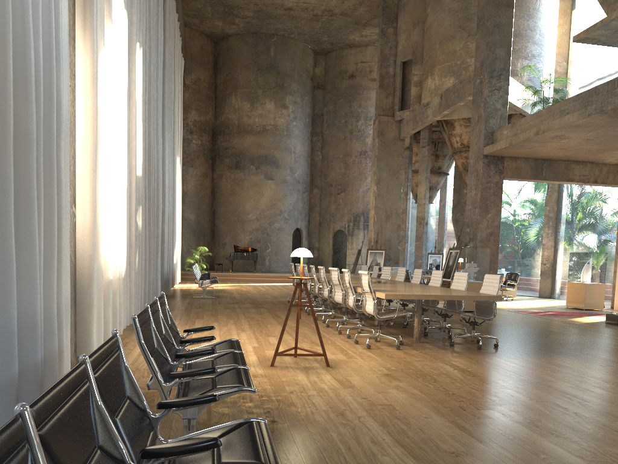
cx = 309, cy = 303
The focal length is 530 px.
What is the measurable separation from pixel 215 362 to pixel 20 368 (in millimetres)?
1290

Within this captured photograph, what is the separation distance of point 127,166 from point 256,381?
411cm

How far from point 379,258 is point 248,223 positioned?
927 centimetres

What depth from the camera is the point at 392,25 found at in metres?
19.6

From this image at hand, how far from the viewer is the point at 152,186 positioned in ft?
35.0

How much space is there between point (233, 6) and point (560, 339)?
66.6ft

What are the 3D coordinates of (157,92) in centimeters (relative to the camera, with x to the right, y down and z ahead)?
(-319, -445, 1119)

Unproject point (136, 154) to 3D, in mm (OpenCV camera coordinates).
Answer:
(-2590, -2227, 7945)

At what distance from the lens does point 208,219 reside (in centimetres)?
2654

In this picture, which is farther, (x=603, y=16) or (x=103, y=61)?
(x=603, y=16)

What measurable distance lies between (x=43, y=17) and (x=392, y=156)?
17351 mm

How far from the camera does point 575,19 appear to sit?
1363 inches

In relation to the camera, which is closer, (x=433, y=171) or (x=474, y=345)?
(x=474, y=345)

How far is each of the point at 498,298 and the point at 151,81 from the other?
290 inches

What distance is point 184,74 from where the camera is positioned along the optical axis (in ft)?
80.8

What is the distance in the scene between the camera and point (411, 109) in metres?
19.2

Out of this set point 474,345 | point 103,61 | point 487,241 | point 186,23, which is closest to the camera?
point 103,61

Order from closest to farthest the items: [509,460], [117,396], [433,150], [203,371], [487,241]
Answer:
[117,396], [203,371], [509,460], [487,241], [433,150]

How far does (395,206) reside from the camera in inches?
792

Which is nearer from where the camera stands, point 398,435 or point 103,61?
point 398,435

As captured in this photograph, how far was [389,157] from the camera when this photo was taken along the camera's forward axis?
65.3ft

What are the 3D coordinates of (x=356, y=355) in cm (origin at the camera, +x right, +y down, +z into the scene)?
(58, 64, 653)

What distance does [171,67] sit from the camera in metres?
14.7
